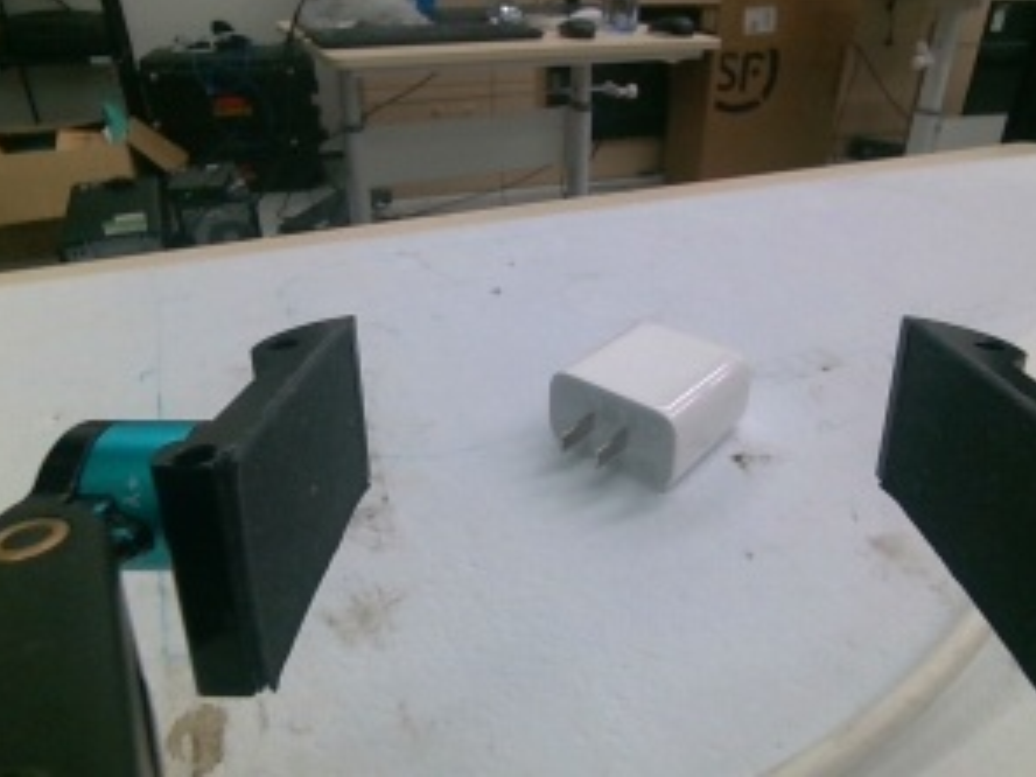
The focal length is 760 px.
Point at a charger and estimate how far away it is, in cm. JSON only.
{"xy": [649, 404], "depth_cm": 22.3}
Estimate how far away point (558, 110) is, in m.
1.960
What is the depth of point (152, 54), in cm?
239.5
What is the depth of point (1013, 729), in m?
0.163
